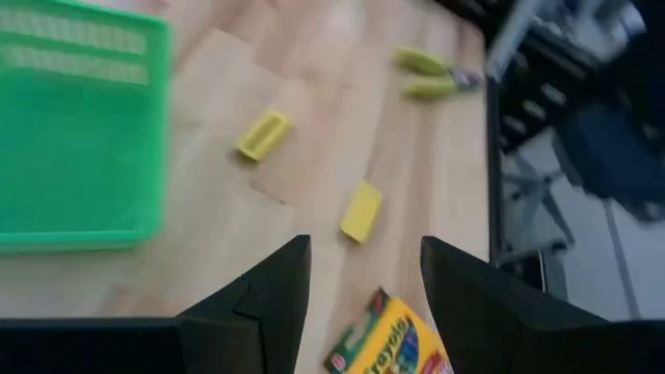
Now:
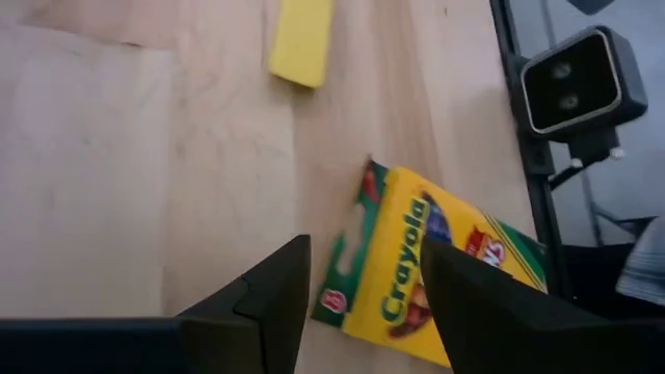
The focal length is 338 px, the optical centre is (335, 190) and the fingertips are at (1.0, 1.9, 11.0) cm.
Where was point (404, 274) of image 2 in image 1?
[382, 360]
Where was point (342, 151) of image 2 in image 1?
[367, 279]
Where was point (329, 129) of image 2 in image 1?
[364, 266]
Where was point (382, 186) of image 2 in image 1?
[384, 305]
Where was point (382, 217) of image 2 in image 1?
[378, 322]
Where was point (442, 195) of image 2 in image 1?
[418, 323]
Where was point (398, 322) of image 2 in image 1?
out of view
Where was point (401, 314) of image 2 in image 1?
out of view
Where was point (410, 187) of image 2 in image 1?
[400, 311]
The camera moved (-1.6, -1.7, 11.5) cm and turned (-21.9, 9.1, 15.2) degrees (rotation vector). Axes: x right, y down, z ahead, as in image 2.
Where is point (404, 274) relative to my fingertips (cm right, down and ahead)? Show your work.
Same point in image 1: (382, 360)
Lens distortion: small
Corrected for the turn = (382, 360) rotated by (21.9, -9.1, -15.2) degrees = (348, 209)
Parallax in y = 209 - 274 = -65 px
Pixels from centre = 209 - 190 = 19 px
Depth = (focal length × move down - pixels from centre × move ahead) / parallax = (338 × (-1.7) - 19 × 11.5) / (-65) = (-574.6 - 218.5) / (-65) = -793.1 / (-65) = 12.2 cm
Right of the camera = (x - centre x) × depth / focal length = (404 - 335) × 12.2 / 338 = 2.5 cm
Down from the camera = (y - centre y) × depth / focal length = (274 - 190) × 12.2 / 338 = 3.0 cm
Offset = (right, down, depth) - fingertips = (2.5, 3.0, 12.2) - (1.0, 1.9, 11.0) = (1.5, 1.1, 1.2) cm
Between the fingers? maybe
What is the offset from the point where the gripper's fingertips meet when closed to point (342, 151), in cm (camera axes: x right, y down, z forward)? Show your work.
Same point in image 1: (367, 279)
Lens distortion: small
Corrected for the turn = (367, 279) rotated by (21.9, -9.1, -15.2) degrees = (318, 145)
Parallax in x = 318 - 342 = -24 px
Pixels from centre = 318 - 335 = -17 px
Depth = (focal length × move right - pixels from centre × move ahead) / parallax = (338 × (-1.6) - (-17) × 11.5) / (-24) = (-540.8 - (-195.5)) / (-24) = -345.3 / (-24) = 14.4 cm
Right of the camera = (x - centre x) × depth / focal length = (342 - 335) × 14.4 / 338 = 0.3 cm
Down from the camera = (y - centre y) × depth / focal length = (151 - 190) × 14.4 / 338 = -1.7 cm
Offset = (right, down, depth) - fingertips = (0.3, -1.7, 14.4) - (1.0, 1.9, 11.0) = (-0.7, -3.6, 3.4) cm
Between the fingers? no
